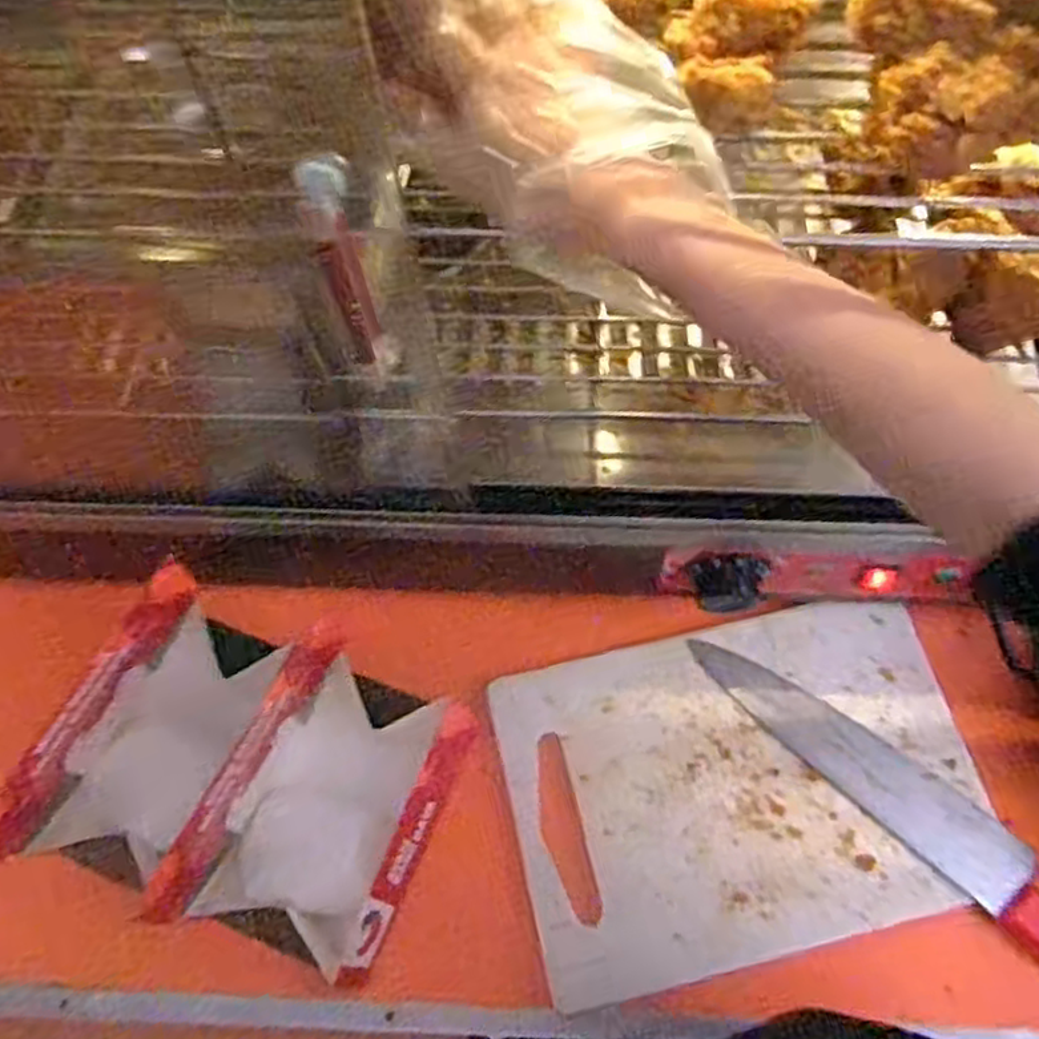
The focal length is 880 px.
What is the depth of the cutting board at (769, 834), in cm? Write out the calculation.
Opposite edges: (522, 859), (968, 750)
Real size ≈ 30.0 cm
Size in the image = √((968 - 522)² + (859 - 750)²) = 459 px
Distance = focal length × real size / size in the image = 880 × 30.0 / 459 = 57.5 cm
